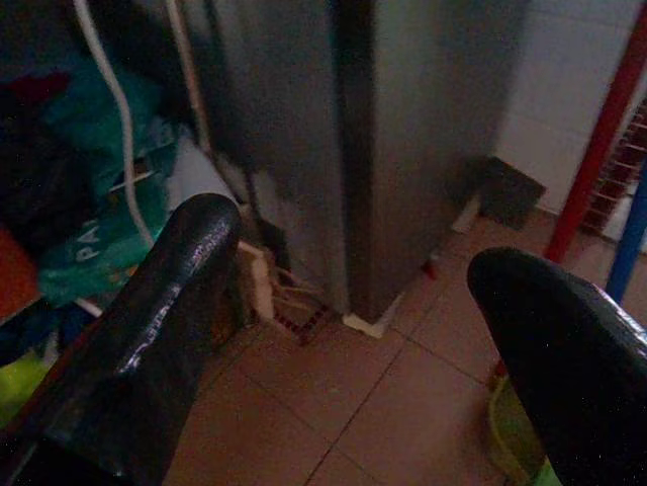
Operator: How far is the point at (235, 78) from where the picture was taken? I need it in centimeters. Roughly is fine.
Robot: About 61 cm.
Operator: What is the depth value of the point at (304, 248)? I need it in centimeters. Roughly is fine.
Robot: Close to 82 cm.
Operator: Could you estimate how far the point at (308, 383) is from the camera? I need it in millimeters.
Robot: I'd estimate 894 mm.
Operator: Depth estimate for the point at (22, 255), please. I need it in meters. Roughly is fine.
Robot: About 0.47 m.
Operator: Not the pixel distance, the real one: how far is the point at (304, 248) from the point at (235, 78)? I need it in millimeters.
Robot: About 346 mm apart.
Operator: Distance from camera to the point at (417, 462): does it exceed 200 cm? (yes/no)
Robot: no
